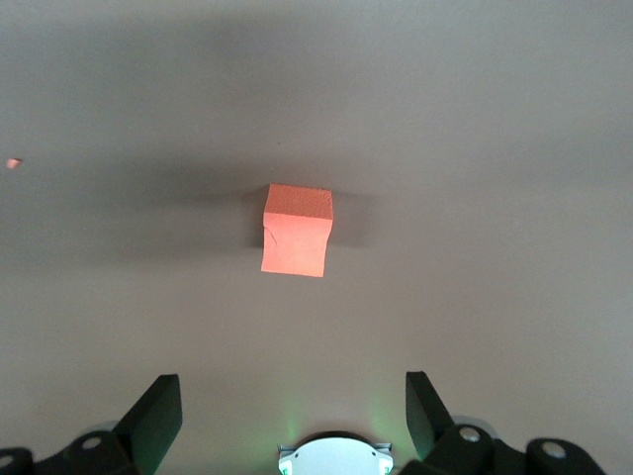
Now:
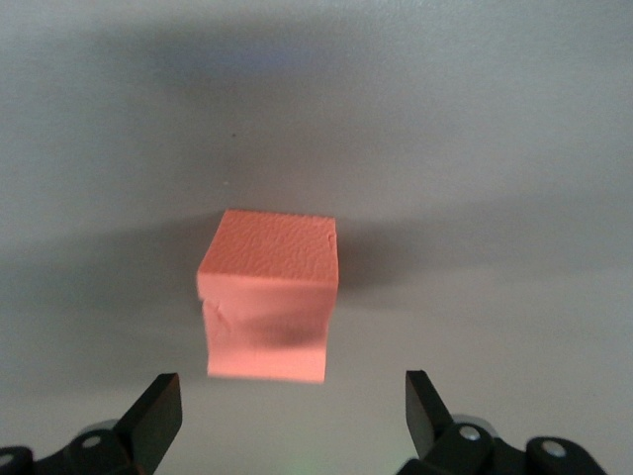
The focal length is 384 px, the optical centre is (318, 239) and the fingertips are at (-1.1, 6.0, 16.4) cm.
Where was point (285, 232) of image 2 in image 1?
[304, 195]
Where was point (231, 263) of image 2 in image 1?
[280, 208]
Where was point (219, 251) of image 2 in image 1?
[272, 203]
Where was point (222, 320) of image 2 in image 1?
[273, 238]
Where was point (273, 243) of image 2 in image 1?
[299, 201]
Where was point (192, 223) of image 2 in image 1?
[249, 190]
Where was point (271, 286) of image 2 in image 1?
[299, 220]
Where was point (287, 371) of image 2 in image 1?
[303, 270]
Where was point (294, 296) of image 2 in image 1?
[310, 226]
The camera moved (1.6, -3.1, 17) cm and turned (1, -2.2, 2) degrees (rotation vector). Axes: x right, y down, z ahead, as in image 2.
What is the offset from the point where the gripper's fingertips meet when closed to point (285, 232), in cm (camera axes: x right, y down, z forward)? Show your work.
In image 1: (304, 195)
Lens distortion: small
With the camera's turn undone = (304, 195) rotated by (-1, 2.2, -2) degrees = (317, 202)
Parallax in x = 317 − 285 = 32 px
Pixels from centre = 317 − 318 = -1 px
Depth = (focal length × move right − pixels from centre × move ahead) / parallax = (384 × 1.6 − (-1) × 17) / 32 = (614.4 − (-17)) / 32 = 631.4 / 32 = 19.7 cm
Right of the camera = (x − centre x) × depth / focal length = (285 − 318) × 19.7 / 384 = -1.7 cm
Down from the camera = (y − centre y) × depth / focal length = (232 − 239) × 19.7 / 384 = -0.4 cm
From the fingertips = (right, down, depth) − fingertips = (-1.7, -0.4, 19.7) − (-1.1, 6.0, 16.4) = (-0.6, -6.4, 3.3) cm
Between the fingers? no
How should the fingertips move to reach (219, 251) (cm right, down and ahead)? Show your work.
In image 1: (272, 203)
Lens distortion: small
With the camera's turn undone = (272, 203) rotated by (-1, 2.2, -2) degrees = (286, 211)
Parallax in x = 286 − 219 = 67 px
Pixels from centre = 286 − 318 = -32 px
Depth = (focal length × move right − pixels from centre × move ahead) / parallax = (384 × 1.6 − (-32) × 17) / 67 = (614.4 − (-544)) / 67 = 1158.4 / 67 = 17.3 cm
Right of the camera = (x − centre x) × depth / focal length = (219 − 318) × 17.3 / 384 = -4.5 cm
Down from the camera = (y − centre y) × depth / focal length = (251 − 239) × 17.3 / 384 = 0.5 cm
From the fingertips = (right, down, depth) − fingertips = (-4.5, 0.5, 17.3) − (-1.1, 6.0, 16.4) = (-3.4, -5.5, 0.9) cm
Between the fingers? no
